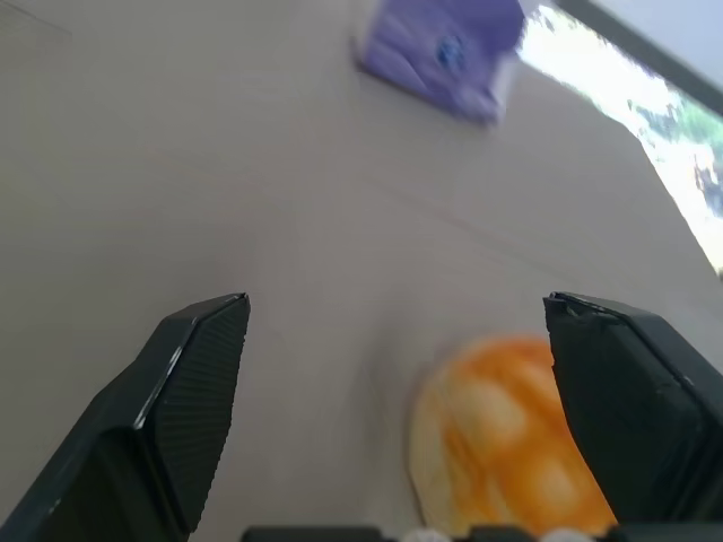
Estimate how far from the lens the point at (381, 47) is. Roughly 306 mm.
What distance separates the point at (634, 512) from the camera? Roughly 68 mm.
If you measured from the camera, would the point at (551, 313) or the point at (435, 469) be closer? The point at (551, 313).
distance camera the point at (307, 435) Roughly 139 mm.
Estimate the camera's range to the point at (347, 444). Roughly 144 mm.
What's the depth to the point at (669, 473)? Roughly 62 mm.
